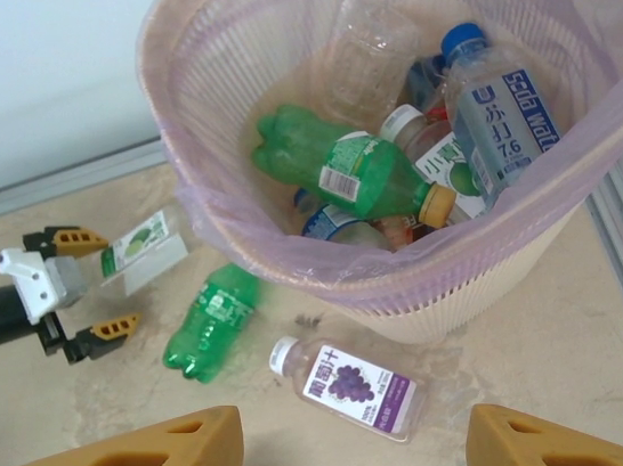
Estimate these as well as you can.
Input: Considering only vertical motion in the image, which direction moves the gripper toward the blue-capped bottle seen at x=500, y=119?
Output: up
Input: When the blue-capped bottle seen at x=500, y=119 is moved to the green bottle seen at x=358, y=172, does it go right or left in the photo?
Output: left
